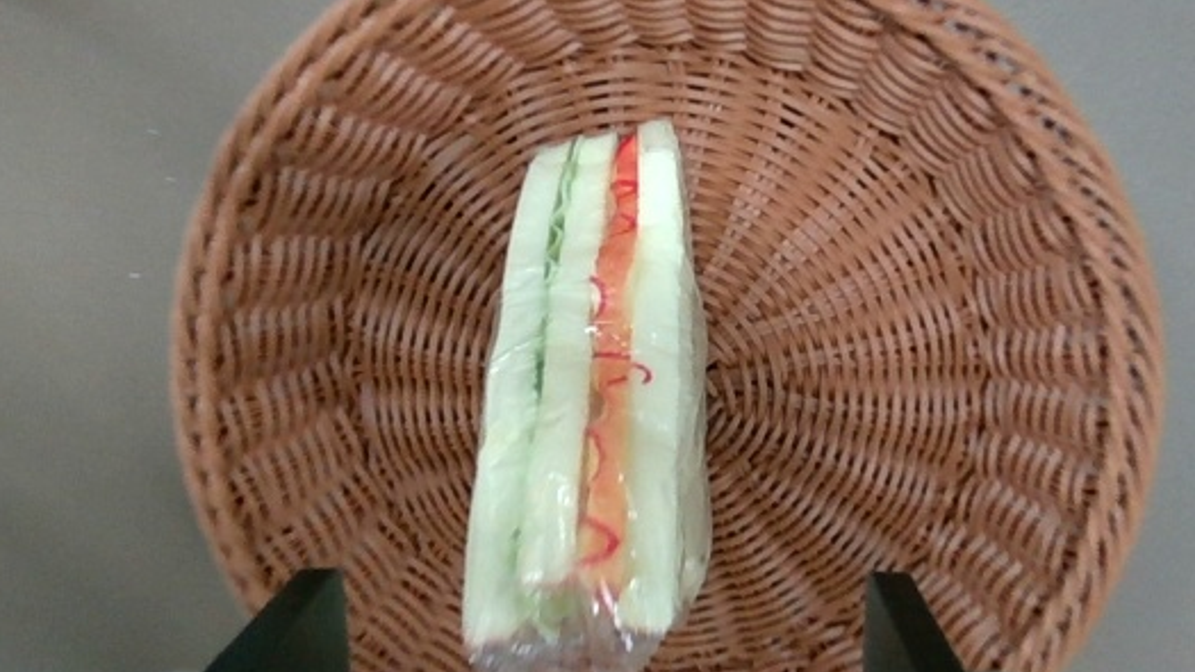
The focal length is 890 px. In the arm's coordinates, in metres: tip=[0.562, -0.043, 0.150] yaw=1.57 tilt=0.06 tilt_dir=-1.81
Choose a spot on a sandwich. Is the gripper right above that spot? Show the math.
Sandwich: at (586, 406)
Going straight down, the gripper lands at: (632, 507)
Offset right in the image ≈ -0.012 m
Offset up in the image ≈ 0.020 m
Image right, in the arm's axes = (cos(yaw), sin(yaw)) = (cos(1.57), sin(1.57)) = (0.001, 1.000)
Image up, in the arm's axes = (-sin(yaw), cos(yaw)) = (-1.000, 0.001)
Move = offset right × image right + offset up × image up = -0.012 × (0.001, 1.000) + 0.020 × (-1.000, 0.001) = (-0.020, -0.012) m
Goal = tip + move = (0.562, -0.043) + (-0.020, -0.012) = (0.542, -0.055) m
Distance to move = √((-0.020)² + (-0.012)²) = 0.023 m
Lined up (within 0.02 m)? 0.023 ≥ 0.02, so no
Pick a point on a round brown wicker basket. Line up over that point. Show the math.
Round brown wicker basket: at (922, 292)
Going straight down, the gripper lands at: (632, 507)
Offset right in the image ≈ 0.087 m
Offset up in the image ≈ 0.035 m
Image right, in the arm's axes = (cos(yaw), sin(yaw)) = (cos(1.57), sin(1.57)) = (0.001, 1.000)
Image up, in the arm's axes = (-sin(yaw), cos(yaw)) = (-1.000, 0.001)
Move = offset right × image right + offset up × image up = 0.087 × (0.001, 1.000) + 0.035 × (-1.000, 0.001) = (-0.035, 0.087) m
Goal = tip + move = (0.562, -0.043) + (-0.035, 0.087) = (0.527, 0.044) m
Distance to move = √((-0.035)² + 0.087²) = 0.094 m
Lined up before moving (within 0.02 m)? 0.094 ≥ 0.02, so no
